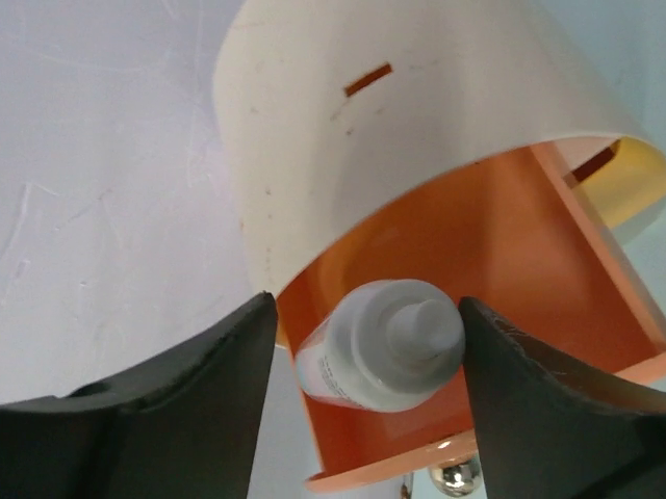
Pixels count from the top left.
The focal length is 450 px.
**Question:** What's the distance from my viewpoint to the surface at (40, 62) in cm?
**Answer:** Approximately 27.8 centimetres

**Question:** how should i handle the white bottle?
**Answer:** grip it gently around its sides so you don't squash it, and lift it clear of the orange walls around it.

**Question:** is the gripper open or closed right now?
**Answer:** it's open, with its two dark fingers spread apart on either side of the bottle.

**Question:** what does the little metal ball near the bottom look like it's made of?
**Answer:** it looks like shiny polished metal.

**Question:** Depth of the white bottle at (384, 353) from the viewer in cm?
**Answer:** Approximately 12.3 centimetres

